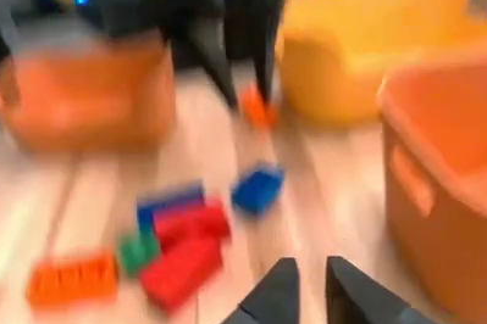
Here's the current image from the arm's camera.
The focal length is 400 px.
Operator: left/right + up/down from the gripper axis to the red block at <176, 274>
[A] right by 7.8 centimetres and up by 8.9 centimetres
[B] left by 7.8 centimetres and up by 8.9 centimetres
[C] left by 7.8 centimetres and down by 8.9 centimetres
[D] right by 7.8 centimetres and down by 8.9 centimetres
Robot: [C] left by 7.8 centimetres and down by 8.9 centimetres
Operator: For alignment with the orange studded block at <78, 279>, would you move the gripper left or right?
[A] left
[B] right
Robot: [A] left
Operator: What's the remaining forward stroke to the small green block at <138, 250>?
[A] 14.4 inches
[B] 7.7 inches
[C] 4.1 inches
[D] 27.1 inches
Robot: [B] 7.7 inches
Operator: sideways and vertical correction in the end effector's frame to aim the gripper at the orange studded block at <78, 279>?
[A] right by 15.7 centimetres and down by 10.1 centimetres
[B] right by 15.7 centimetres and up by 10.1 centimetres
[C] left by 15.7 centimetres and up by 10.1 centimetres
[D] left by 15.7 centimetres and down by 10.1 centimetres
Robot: [D] left by 15.7 centimetres and down by 10.1 centimetres
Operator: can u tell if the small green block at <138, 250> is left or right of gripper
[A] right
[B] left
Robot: [B] left
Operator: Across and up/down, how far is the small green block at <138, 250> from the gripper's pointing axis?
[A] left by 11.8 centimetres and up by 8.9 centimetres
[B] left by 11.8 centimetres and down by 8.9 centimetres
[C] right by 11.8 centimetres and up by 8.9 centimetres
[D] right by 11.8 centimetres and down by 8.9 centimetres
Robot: [B] left by 11.8 centimetres and down by 8.9 centimetres
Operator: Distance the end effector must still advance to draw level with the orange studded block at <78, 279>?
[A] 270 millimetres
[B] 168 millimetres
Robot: [B] 168 millimetres
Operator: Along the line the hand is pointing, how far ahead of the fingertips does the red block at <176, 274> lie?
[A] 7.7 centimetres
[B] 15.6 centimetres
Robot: [B] 15.6 centimetres
